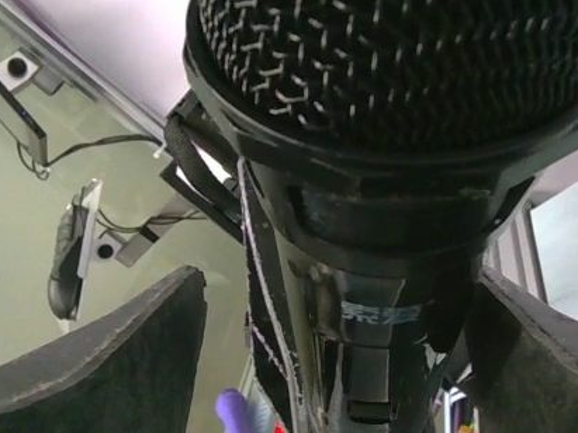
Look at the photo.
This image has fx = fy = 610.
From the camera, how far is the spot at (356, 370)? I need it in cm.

12.6 cm.

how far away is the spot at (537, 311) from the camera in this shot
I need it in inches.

4.2 in.

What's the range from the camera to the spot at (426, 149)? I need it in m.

0.074 m.

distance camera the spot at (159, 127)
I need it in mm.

827 mm.

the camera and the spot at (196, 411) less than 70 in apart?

Yes.

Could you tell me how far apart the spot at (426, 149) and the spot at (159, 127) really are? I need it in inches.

30.9 in.

